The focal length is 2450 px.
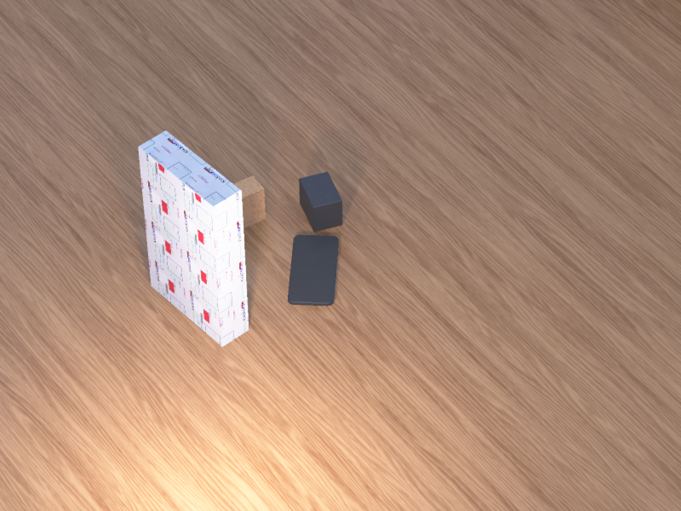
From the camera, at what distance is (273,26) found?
14.944ft

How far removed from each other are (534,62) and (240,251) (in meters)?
0.862

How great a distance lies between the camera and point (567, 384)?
3.923 metres

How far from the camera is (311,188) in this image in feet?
13.655

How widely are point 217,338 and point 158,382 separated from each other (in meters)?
0.126

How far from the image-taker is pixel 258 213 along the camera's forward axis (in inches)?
164.41

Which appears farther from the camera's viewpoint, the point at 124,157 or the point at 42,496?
the point at 124,157

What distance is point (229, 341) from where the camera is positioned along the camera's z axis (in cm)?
399.2

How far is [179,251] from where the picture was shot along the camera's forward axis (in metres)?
3.935

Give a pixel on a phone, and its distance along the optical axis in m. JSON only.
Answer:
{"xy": [313, 270], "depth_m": 4.097}

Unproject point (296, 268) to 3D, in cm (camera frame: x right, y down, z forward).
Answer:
(-7.3, 2.2, 410.0)

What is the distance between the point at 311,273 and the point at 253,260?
0.108 m

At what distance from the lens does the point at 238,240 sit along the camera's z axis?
385.6 centimetres

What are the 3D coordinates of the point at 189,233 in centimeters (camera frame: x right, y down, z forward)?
(-23.9, -3.4, 387.3)

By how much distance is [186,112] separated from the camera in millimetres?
4389

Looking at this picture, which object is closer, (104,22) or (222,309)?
(222,309)

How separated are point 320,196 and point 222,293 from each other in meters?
0.330
